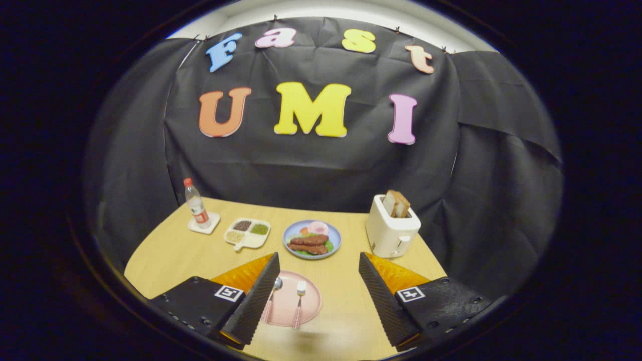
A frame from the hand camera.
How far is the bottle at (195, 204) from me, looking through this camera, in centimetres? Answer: The camera is 42.3 centimetres from the bottle at (195, 204).
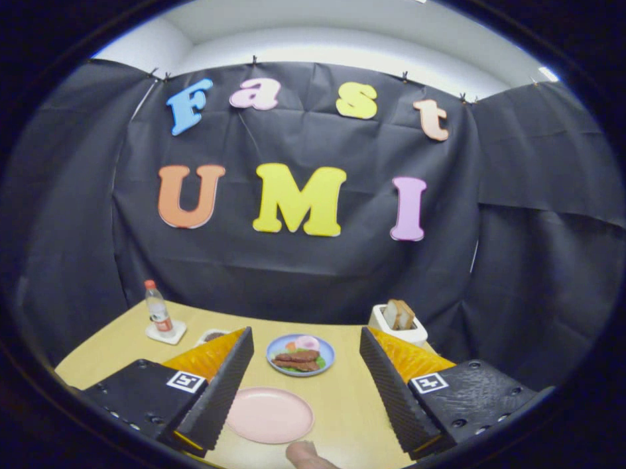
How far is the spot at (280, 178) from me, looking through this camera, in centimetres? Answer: The camera is 80.4 centimetres from the spot at (280, 178).
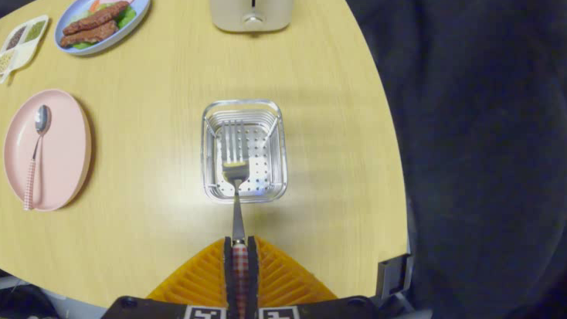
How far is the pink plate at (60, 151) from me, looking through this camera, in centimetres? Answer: The camera is 26.7 centimetres from the pink plate at (60, 151).
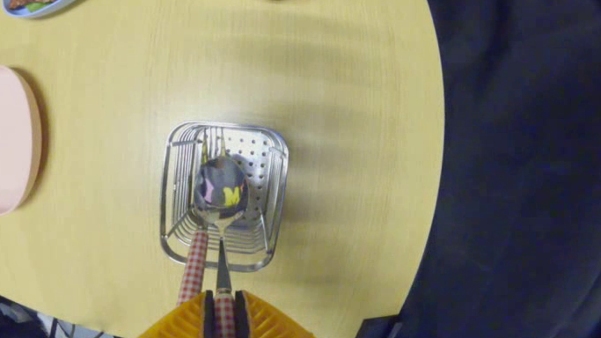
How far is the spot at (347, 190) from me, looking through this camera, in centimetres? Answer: The camera is 30.3 centimetres from the spot at (347, 190).
